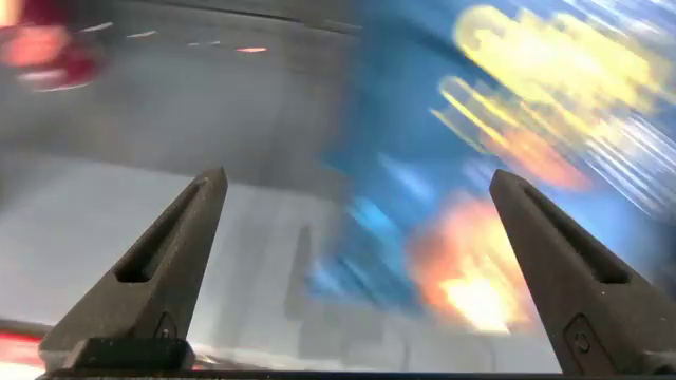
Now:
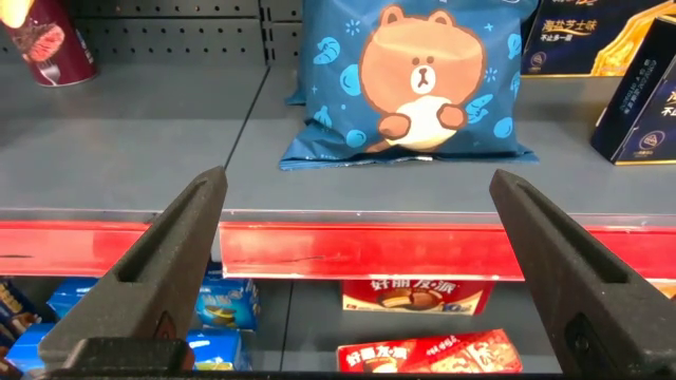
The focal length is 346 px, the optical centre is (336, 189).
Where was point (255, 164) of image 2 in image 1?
[268, 272]
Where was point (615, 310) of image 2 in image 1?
on the gripper
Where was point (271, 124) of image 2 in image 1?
[288, 196]
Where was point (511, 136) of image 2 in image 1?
hidden
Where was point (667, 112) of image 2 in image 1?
out of view
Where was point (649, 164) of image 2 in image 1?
out of view
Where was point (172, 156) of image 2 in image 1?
hidden
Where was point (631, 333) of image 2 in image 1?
on the gripper
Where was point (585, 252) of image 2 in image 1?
on the gripper
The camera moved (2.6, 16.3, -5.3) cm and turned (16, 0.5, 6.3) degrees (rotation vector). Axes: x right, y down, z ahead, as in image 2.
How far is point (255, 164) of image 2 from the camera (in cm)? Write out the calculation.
Match in image 1: (268, 272)
Lens distortion: small
Without the rotation = (268, 272) rotated by (-16, -0.5, -6.3) degrees = (273, 393)
Parallax in y = 393 - 164 = 229 px
Pixels from centre = 393 - 189 = 204 px
Depth = (focal length * move down - pixels from centre * move ahead) / parallax = (346 * 16.3 - 204 * (-5.3)) / 229 = (5639.8 - (-1081.2)) / 229 = 6721 / 229 = 29.3 cm
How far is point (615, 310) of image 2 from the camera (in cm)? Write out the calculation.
Match in image 1: it moves with the camera, so can't triangulate
Estimated depth ≈ 7.0 cm
